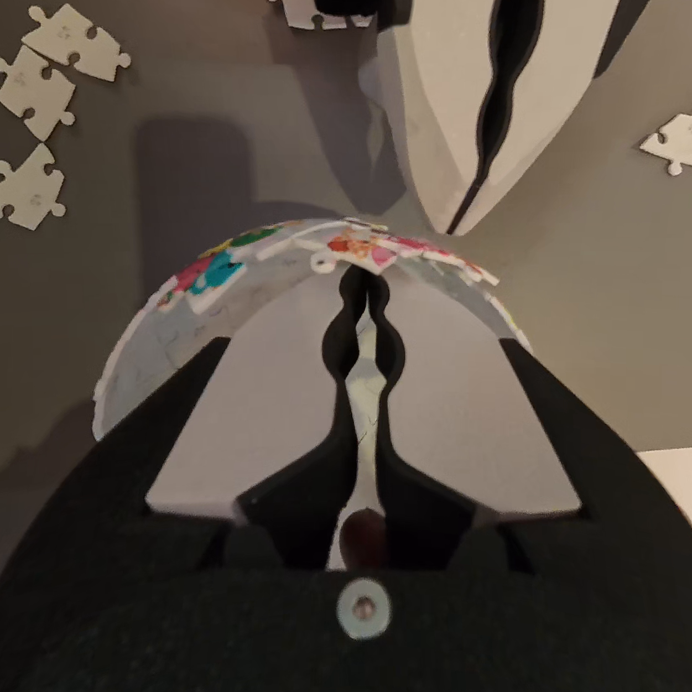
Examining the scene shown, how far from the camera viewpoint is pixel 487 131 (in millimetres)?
116

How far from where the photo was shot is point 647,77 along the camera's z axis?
0.186m

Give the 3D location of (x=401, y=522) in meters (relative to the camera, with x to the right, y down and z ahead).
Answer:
(0.010, 0.029, 0.078)

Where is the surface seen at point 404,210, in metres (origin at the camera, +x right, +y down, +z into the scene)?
(0.028, -0.064, 0.198)

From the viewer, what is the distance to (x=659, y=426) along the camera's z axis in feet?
0.692

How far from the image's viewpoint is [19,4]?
0.187 m

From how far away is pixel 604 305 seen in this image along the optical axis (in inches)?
7.98

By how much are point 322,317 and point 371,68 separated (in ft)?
0.282

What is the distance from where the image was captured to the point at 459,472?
0.229 feet

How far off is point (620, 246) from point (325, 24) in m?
0.170

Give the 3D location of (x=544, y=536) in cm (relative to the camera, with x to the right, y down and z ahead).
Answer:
(2.7, 2.5, 6.2)

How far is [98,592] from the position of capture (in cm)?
5.9

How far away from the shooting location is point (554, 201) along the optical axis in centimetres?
19.6

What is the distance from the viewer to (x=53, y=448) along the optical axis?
21.7 cm
